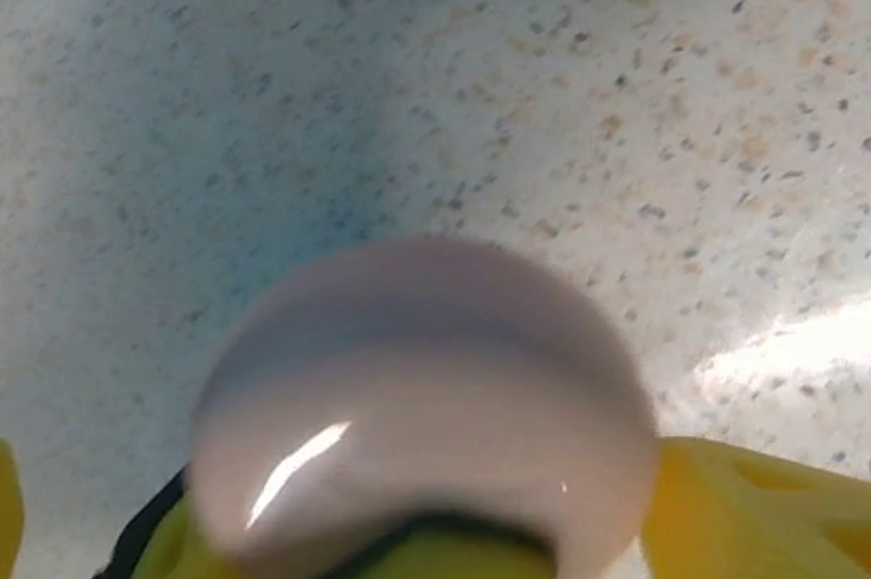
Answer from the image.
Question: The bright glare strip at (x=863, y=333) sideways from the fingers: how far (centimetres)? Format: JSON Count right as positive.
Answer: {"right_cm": 9.7}

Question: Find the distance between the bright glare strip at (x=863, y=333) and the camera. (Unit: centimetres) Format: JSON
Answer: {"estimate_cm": 14.9}

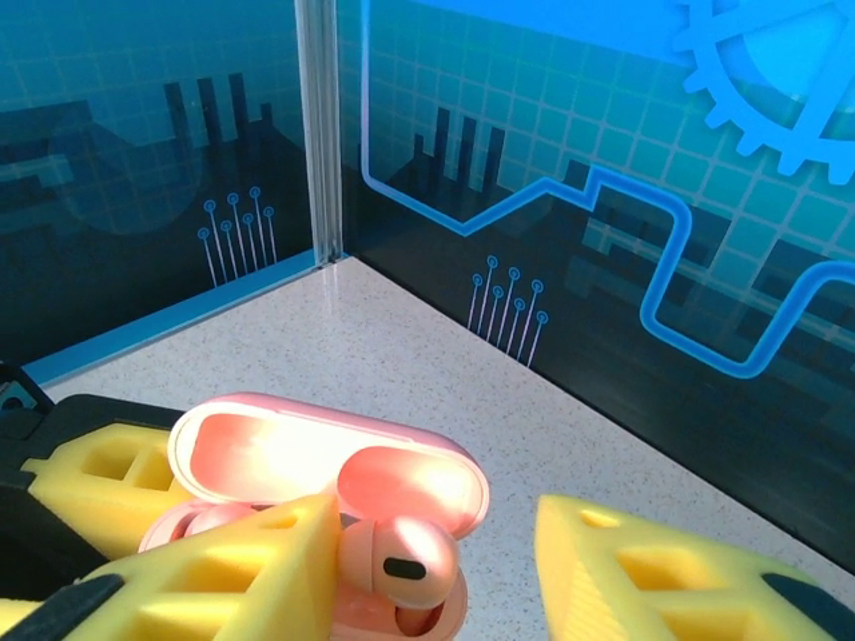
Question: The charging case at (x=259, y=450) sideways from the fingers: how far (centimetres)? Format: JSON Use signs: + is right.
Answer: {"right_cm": -3.3}

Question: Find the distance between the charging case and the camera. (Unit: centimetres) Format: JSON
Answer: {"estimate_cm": 9.9}

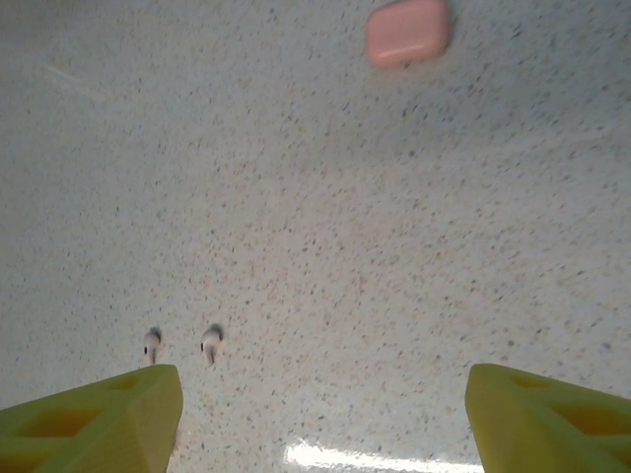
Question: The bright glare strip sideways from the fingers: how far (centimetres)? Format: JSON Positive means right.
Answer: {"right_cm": -1.3}

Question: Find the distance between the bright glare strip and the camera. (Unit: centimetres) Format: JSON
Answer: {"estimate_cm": 30.0}

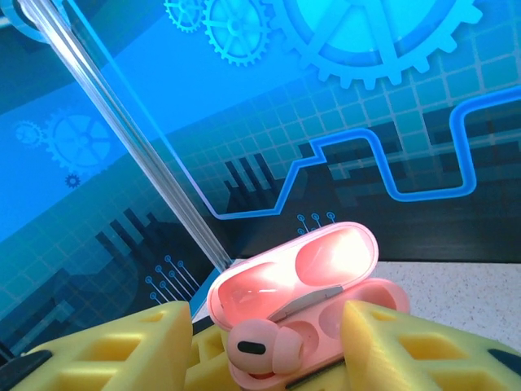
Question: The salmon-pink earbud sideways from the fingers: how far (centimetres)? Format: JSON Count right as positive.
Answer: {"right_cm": -0.1}

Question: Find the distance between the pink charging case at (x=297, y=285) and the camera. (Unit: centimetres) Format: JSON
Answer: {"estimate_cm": 10.3}

